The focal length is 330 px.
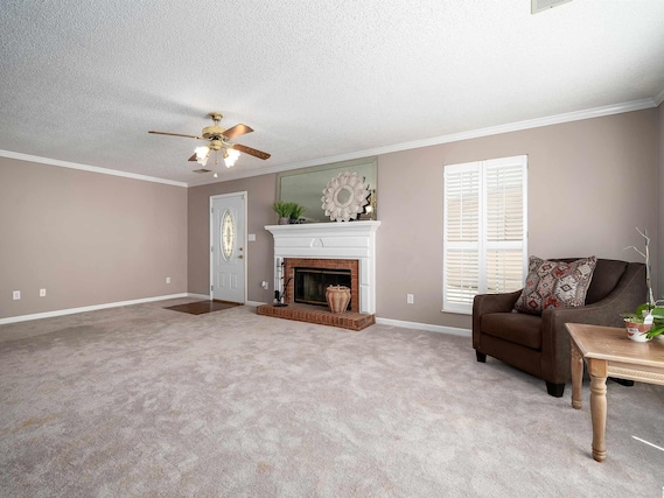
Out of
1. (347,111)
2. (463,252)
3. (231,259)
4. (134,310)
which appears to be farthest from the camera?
(231,259)

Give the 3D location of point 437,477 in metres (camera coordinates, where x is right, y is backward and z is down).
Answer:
(0.47, -1.50, 1.04)

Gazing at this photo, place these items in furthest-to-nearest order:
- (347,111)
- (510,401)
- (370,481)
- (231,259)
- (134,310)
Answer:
1. (231,259)
2. (134,310)
3. (347,111)
4. (510,401)
5. (370,481)

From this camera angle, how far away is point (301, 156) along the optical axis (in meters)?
4.86

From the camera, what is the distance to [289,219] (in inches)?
200

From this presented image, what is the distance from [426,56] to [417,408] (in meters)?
2.39

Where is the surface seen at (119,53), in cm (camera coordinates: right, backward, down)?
(-145, -216, -133)

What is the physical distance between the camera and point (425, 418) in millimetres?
2019

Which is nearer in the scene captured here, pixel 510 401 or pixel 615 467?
pixel 615 467

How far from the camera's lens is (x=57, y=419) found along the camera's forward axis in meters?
1.91

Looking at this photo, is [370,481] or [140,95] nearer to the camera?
[370,481]

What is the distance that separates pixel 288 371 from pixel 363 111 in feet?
8.33

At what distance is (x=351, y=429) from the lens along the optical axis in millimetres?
1873

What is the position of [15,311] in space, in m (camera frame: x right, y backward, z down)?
(-4.47, -4.42, 0.89)

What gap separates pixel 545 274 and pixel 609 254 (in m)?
0.94

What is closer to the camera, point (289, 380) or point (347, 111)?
point (289, 380)

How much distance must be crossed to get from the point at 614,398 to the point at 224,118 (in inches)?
157

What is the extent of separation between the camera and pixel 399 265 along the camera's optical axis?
4358 millimetres

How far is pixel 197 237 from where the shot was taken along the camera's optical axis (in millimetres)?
6606

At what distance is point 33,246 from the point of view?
4.60m

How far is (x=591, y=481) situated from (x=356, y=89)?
2.87 meters

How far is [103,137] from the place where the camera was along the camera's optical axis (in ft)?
12.6

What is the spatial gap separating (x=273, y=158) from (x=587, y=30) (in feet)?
12.3
